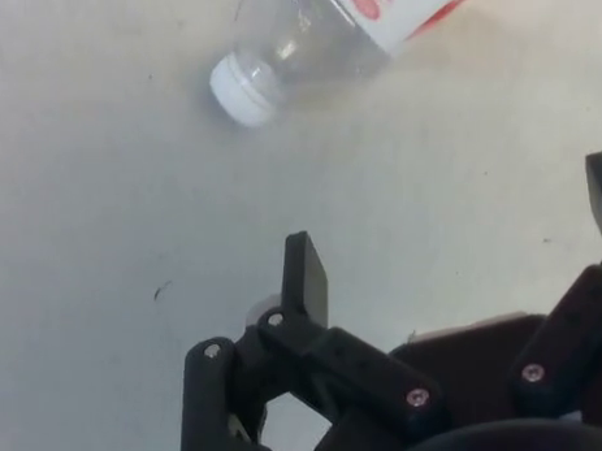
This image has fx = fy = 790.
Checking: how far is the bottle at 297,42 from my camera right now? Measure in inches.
The bottle at 297,42 sits about 12.8 in away.
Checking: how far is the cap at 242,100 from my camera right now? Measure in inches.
The cap at 242,100 sits about 13.5 in away.
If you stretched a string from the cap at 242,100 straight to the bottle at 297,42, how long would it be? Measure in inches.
That's roughly 1.4 in.
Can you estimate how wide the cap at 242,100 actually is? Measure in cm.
Around 1.8 cm across.
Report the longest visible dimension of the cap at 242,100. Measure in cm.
Maybe 3.1 cm.
